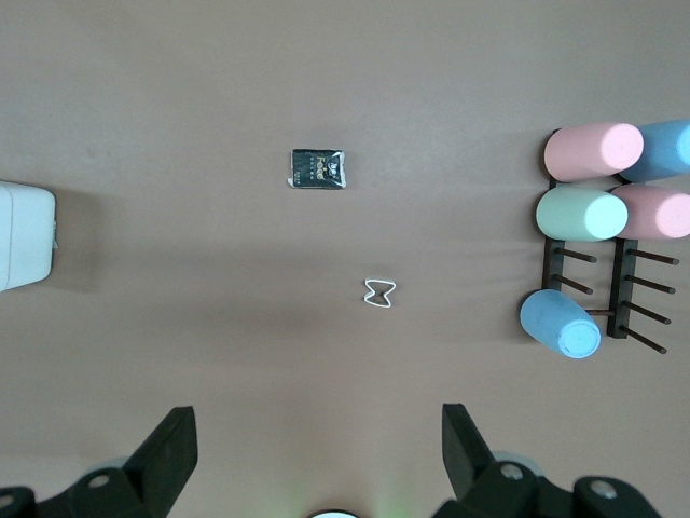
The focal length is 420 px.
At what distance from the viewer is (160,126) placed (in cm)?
61.3

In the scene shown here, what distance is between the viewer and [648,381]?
2.156 ft

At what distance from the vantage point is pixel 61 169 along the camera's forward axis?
628 millimetres

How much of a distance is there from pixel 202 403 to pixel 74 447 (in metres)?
0.25

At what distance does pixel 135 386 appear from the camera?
0.69 meters

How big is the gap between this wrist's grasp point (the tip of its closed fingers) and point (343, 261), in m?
0.48

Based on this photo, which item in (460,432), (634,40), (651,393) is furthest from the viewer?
(651,393)

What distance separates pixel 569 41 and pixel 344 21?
0.31 metres

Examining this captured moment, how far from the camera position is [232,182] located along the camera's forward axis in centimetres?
62.5

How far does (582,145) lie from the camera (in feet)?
1.69

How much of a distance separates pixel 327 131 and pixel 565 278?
41.2 cm

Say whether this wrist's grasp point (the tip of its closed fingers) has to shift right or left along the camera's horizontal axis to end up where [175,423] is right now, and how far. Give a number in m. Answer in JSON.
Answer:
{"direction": "left", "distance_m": 0.045}

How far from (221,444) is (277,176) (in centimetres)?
45.7

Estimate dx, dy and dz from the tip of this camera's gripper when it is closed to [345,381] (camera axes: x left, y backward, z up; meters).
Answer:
(-0.007, -0.512, -0.136)

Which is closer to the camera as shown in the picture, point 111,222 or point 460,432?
point 460,432

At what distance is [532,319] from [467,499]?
1.819 feet

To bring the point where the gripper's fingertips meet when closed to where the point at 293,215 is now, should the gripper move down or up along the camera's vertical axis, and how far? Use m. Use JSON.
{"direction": "up", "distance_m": 0.128}

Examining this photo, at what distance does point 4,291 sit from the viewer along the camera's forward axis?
0.66 meters

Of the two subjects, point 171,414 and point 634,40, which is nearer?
point 171,414

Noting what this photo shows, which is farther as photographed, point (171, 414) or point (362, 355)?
point (362, 355)

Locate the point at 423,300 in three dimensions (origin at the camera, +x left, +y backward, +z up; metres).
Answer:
(-0.117, -0.648, -0.062)

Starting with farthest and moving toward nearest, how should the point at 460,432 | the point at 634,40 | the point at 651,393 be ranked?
the point at 651,393 > the point at 634,40 > the point at 460,432

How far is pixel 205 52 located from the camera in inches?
23.31

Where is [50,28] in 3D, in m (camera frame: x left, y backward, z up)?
(0.426, -0.592, 0.332)

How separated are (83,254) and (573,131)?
73.8cm

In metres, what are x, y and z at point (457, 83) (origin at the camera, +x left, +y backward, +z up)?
(-0.156, -0.588, 0.250)

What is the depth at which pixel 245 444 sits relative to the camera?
70.2cm
